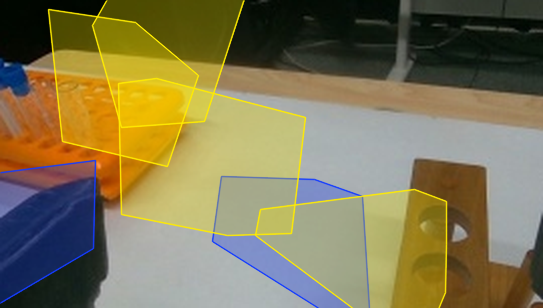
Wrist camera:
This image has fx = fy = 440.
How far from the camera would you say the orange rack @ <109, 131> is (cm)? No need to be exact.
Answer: Its depth is about 36 centimetres.
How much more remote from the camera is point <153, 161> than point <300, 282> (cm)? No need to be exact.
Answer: About 12 centimetres further away.
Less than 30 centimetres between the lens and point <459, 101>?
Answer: No.
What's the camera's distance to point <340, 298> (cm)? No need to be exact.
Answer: Roughly 26 centimetres.
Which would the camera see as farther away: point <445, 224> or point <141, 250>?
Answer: Point <141, 250>, by depth.
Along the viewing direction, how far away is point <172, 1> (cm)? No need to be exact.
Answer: Estimated at 159 centimetres.
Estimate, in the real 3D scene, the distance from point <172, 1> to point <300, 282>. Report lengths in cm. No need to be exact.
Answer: Roughly 151 centimetres.
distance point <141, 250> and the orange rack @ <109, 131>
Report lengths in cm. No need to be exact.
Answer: ~11 centimetres
